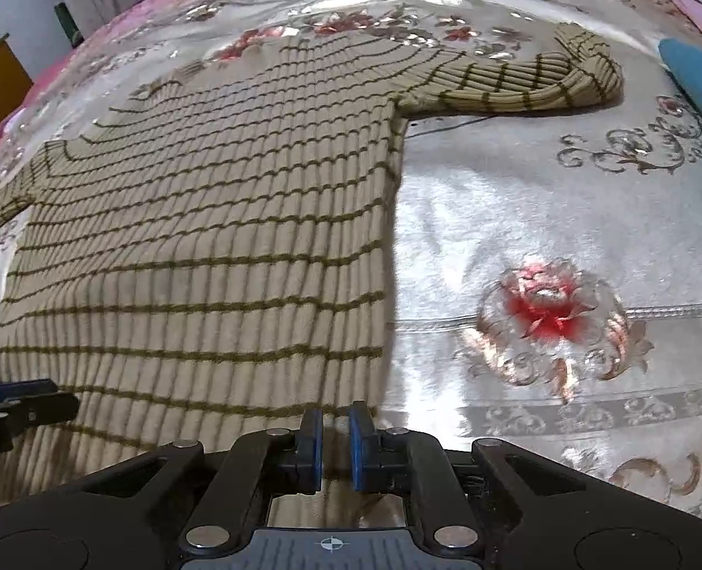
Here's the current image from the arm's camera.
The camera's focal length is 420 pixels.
In this image, the depth of pixel 501,395 is roughly 184 mm.
From the viewpoint of this photo, pixel 664,338 is 179 mm away.
Looking at pixel 303,140 and pixel 8,133, the one further back is pixel 8,133.
Checking pixel 70,147 against pixel 600,298, the one with less depth is pixel 600,298.
The depth of pixel 161,294 is 243 mm.
The segment joining pixel 501,395 and pixel 303,140 has a length of 222 mm.
The estimated distance from pixel 8,133 to pixel 664,338 is 1145 mm.
